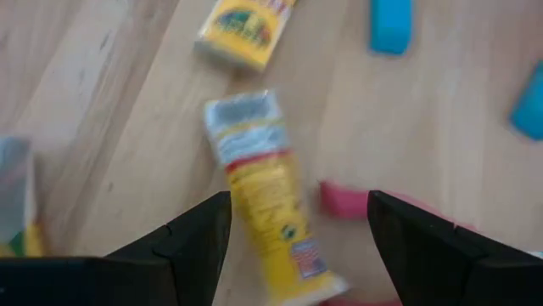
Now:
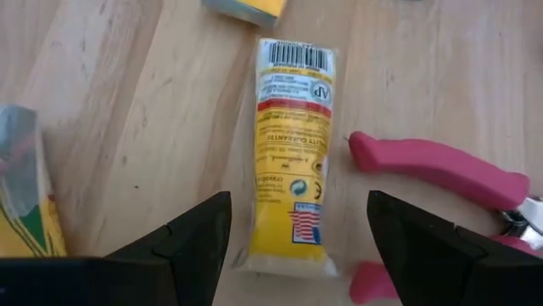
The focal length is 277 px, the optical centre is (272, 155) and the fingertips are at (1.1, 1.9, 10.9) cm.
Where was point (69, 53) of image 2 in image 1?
[67, 81]
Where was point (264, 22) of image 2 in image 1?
[251, 67]
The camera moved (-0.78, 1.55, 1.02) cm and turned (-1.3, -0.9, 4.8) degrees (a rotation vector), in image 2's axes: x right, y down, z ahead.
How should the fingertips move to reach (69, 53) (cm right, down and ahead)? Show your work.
Match in image 1: (67, 81)
Lens distortion: small
Without the rotation = (67, 81) rotated by (1.3, 0.9, -4.8) degrees = (67, 92)
Parallax in y = 92 − 53 = 39 px
Pixels from centre = 92 − 155 = -63 px
Depth = (focal length × move down − pixels from centre × move ahead) ÷ parallax = (277 × 1.55 − (-63) × 1.02) ÷ 39 = (429.35 − (-64.26)) ÷ 39 = 493.61 ÷ 39 = 12.7 cm
Right of the camera ≈ -9.5 cm
Down from the camera ≈ -4.7 cm
Offset = (right, down, depth) − fingertips = (-9.5, -4.7, 12.7) − (1.1, 1.9, 10.9) = (-10.6, -6.6, 1.8) cm
Would closing now pinch that exact spot? no
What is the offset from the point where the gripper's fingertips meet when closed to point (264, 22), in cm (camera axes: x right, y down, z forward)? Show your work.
Match in image 1: (251, 67)
Lens distortion: small
Without the rotation = (251, 67) rotated by (1.3, 0.9, -4.8) degrees = (248, 62)
Parallax in y = 62 − 22 = 40 px
Pixels from centre = 62 − 155 = -93 px
Depth = (focal length × move down − pixels from centre × move ahead) ÷ parallax = (277 × 1.55 − (-93) × 1.02) ÷ 40 = (429.35 − (-94.86)) ÷ 40 = 524.21 ÷ 40 = 13.1 cm
Right of the camera = (x − centre x) × depth ÷ focal length = (264 − 272) × 13.1 ÷ 277 = -0.4 cm
Down from the camera = (y − centre y) × depth ÷ focal length = (22 − 155) × 13.1 ÷ 277 = -6.3 cm
Offset = (right, down, depth) − fingertips = (-0.4, -6.3, 13.1) − (1.1, 1.9, 10.9) = (-1.5, -8.2, 2.2) cm
Would closing now pinch that exact spot? no
